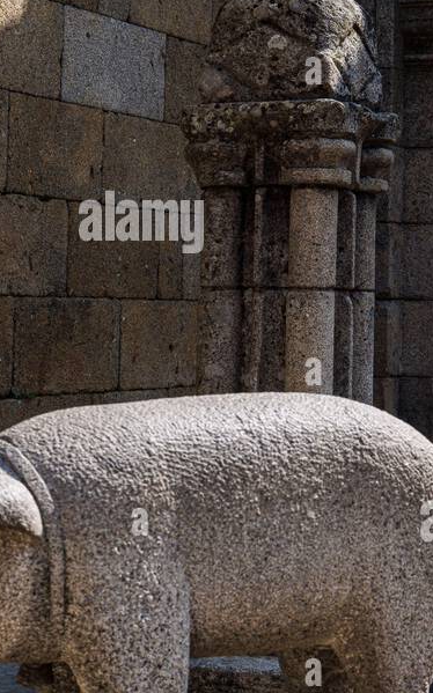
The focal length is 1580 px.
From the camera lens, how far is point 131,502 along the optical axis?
8.19 ft

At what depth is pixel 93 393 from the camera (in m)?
5.90

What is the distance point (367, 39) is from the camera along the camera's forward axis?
186 inches

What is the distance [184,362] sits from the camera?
21.2ft

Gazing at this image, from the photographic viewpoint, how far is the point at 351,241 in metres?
4.84

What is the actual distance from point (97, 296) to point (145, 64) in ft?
3.13

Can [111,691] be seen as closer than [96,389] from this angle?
Yes

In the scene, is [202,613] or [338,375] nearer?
[202,613]

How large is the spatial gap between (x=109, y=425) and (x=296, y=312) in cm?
217

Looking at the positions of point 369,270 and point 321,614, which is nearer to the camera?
point 321,614

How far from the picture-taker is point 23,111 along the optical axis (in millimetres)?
5467

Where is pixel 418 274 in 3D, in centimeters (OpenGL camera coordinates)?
(96, 34, -755)

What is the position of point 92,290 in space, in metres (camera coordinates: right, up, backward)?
(-0.46, 0.21, -5.87)

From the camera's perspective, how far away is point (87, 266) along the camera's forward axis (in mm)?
5840

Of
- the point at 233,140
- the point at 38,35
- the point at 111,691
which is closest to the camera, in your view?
the point at 111,691

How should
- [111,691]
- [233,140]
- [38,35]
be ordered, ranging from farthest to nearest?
1. [38,35]
2. [233,140]
3. [111,691]

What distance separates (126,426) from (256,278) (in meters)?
2.21

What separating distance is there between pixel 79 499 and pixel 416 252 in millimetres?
5239

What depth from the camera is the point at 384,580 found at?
275 cm

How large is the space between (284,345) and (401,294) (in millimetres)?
2925

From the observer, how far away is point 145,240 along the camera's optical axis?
6.17 m

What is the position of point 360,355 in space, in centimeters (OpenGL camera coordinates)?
(44, -3, -492)

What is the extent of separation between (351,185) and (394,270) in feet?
9.19
